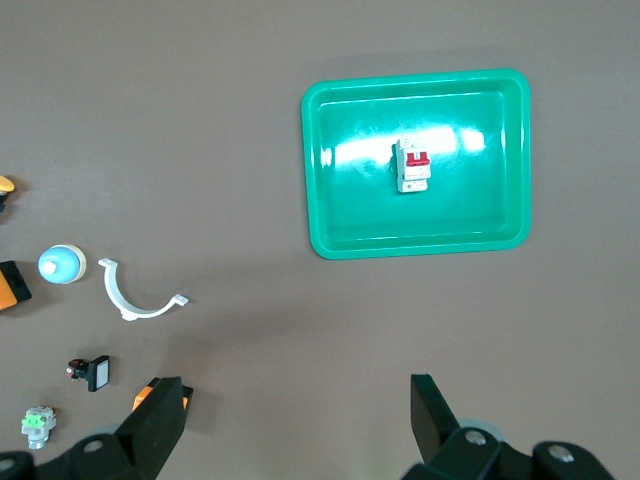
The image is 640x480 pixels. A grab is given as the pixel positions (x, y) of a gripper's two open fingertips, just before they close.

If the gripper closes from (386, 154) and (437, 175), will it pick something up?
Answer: Yes

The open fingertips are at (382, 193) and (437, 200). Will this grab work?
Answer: No

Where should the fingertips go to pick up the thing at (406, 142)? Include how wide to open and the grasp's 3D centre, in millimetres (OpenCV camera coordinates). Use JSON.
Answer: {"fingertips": [[392, 166], [432, 163]], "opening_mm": 57, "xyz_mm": [131, -112, 561]}

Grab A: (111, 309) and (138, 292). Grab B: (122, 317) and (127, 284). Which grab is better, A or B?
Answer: A

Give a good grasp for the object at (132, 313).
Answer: [[126, 321], [136, 299]]

